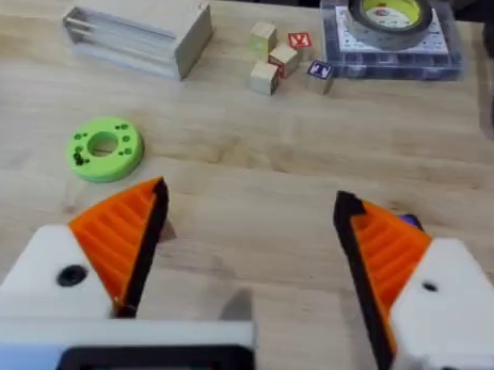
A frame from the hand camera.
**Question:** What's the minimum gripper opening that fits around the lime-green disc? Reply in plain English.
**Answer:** To grasp the lime-green disc, the gripper must open about 92 mm.

